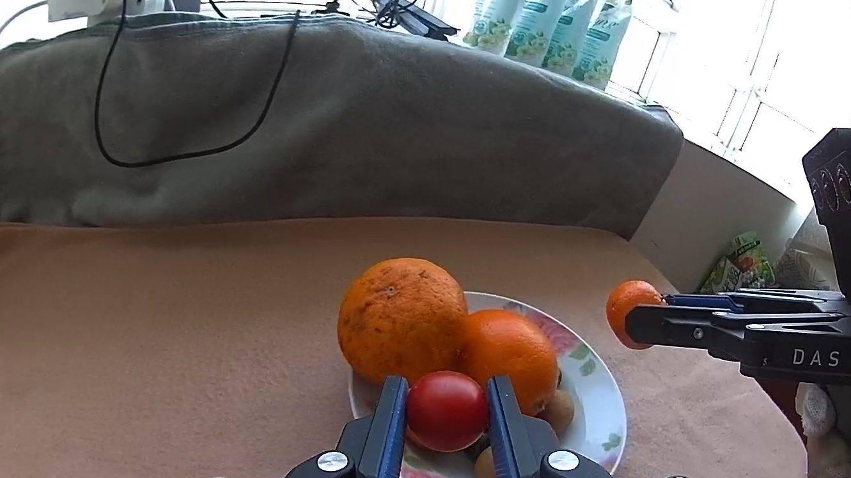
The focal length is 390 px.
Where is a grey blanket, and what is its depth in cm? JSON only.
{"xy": [378, 121], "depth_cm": 30.4}
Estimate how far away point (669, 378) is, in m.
0.317
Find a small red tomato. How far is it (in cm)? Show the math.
Pixel: (446, 404)
Opposite edges: (447, 370), (447, 452)
Apparent size = 452 − 370 = 82 px
True size ≈ 2.5 cm
Depth = focal length × true size ÷ apparent size = 390 × 2.5 ÷ 82 = 11.9 cm
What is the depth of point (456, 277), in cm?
35.5
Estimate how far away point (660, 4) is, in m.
1.013
